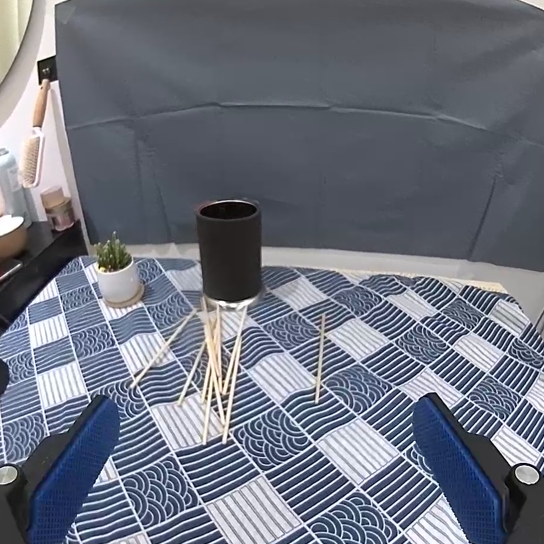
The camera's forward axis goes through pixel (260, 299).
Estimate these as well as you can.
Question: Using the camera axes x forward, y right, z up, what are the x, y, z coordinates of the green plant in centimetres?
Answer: (59.3, -25.6, 7.4)

